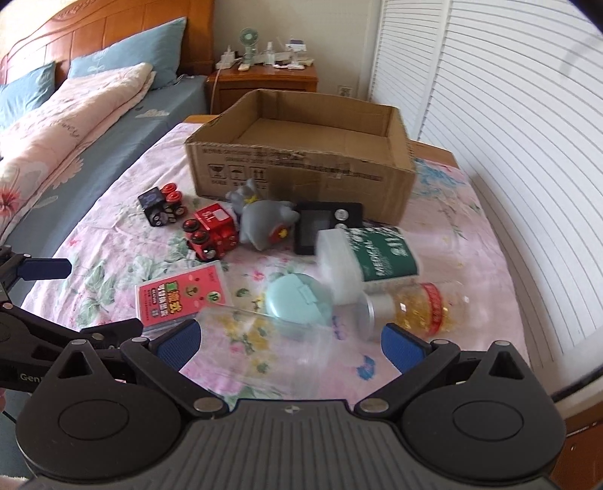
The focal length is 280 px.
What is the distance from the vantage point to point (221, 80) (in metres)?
0.994

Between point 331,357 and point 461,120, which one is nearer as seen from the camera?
point 331,357

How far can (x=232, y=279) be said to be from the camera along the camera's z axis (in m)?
0.257

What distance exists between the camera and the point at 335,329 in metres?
0.227

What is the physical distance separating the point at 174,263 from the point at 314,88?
108.1cm

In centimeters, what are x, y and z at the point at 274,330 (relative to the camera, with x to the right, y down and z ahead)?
(-1.3, 5.9, 22.5)

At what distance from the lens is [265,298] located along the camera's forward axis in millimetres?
231

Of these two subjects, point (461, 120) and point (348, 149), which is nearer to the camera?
point (348, 149)

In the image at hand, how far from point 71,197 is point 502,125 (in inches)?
36.43

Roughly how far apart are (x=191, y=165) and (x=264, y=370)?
23.4 centimetres

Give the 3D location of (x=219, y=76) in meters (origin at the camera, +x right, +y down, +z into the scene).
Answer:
(-0.307, -0.780, 0.989)

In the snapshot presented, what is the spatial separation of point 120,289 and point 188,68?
51.05 inches

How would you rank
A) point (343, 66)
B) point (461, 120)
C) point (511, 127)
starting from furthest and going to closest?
point (343, 66) → point (461, 120) → point (511, 127)

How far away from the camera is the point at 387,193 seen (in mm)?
274

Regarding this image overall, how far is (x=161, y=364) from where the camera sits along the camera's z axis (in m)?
0.071

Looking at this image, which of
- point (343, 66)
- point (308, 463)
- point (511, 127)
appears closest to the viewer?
point (308, 463)

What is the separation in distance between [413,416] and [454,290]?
18.6 centimetres

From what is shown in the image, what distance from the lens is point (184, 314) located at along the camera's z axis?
0.720 feet

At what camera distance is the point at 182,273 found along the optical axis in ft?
0.813

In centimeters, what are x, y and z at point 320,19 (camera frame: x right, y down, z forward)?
(15.3, -124.4, 105.6)

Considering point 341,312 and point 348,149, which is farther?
point 348,149

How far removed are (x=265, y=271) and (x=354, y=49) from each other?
1.514m

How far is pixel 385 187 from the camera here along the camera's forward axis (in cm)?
27.0
